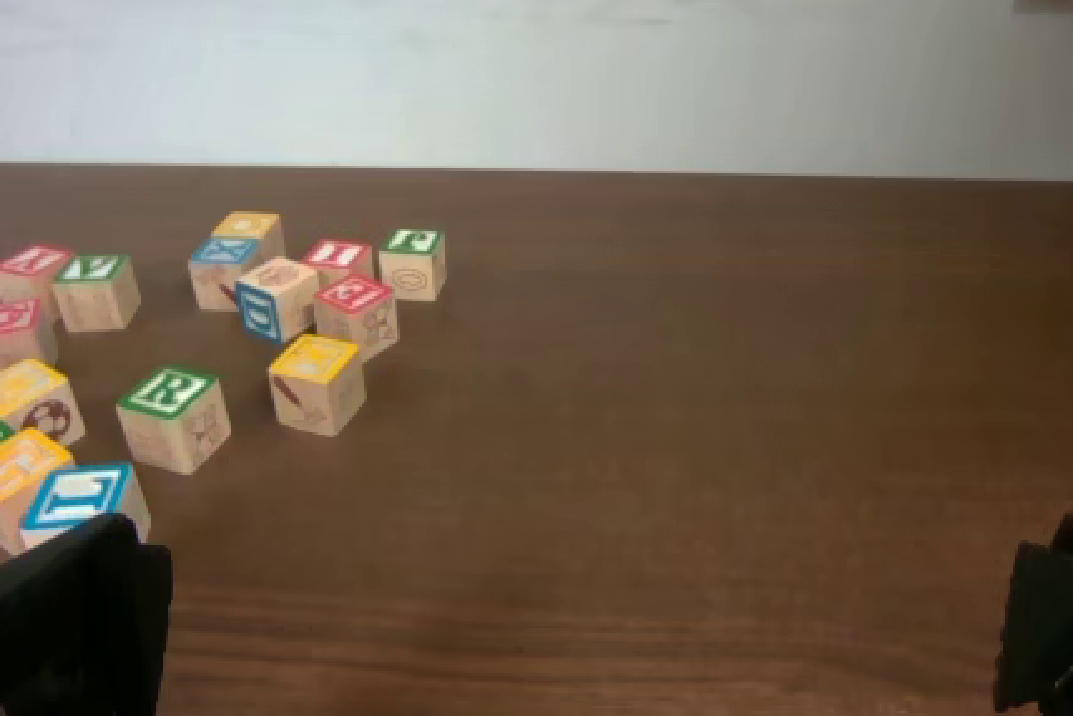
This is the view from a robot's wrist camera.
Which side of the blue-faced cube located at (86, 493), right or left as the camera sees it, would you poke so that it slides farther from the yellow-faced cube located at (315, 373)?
right
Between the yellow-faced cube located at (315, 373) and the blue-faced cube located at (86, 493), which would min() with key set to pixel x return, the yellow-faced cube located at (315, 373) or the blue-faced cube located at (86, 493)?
the blue-faced cube
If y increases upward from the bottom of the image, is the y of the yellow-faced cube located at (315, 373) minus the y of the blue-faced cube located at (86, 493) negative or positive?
positive
